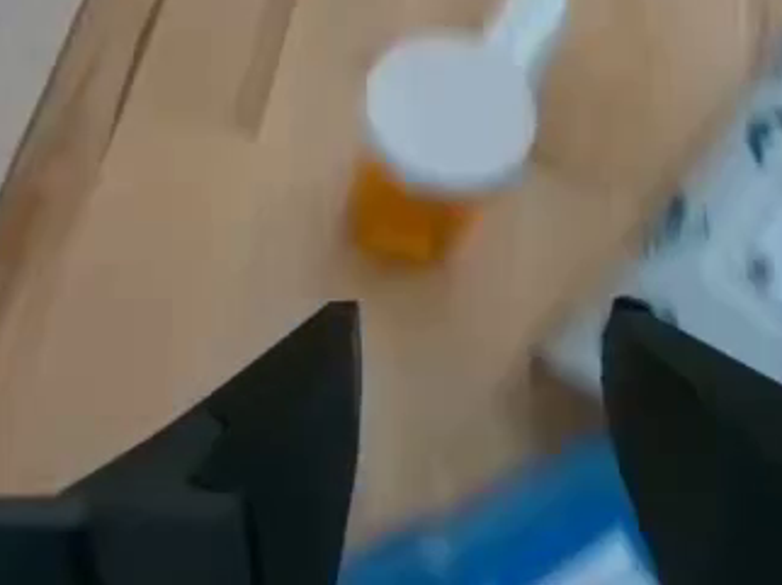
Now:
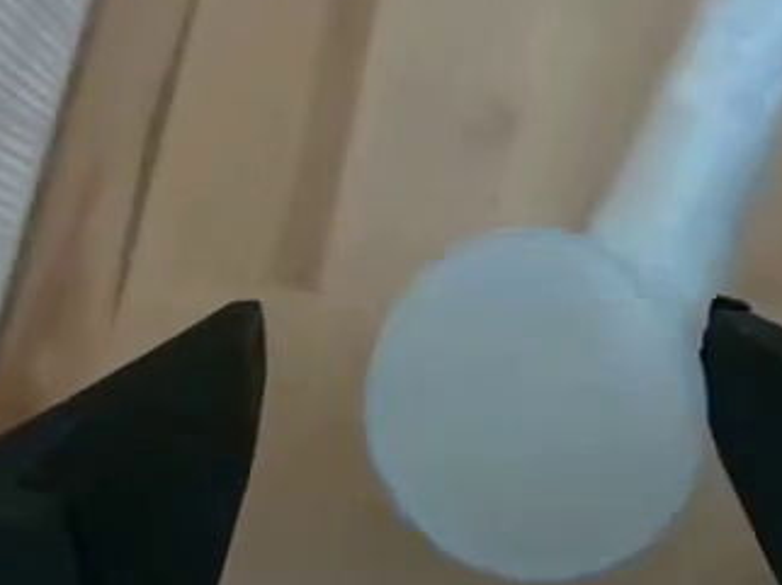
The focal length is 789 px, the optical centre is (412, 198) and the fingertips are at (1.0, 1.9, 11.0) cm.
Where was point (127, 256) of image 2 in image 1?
[121, 105]
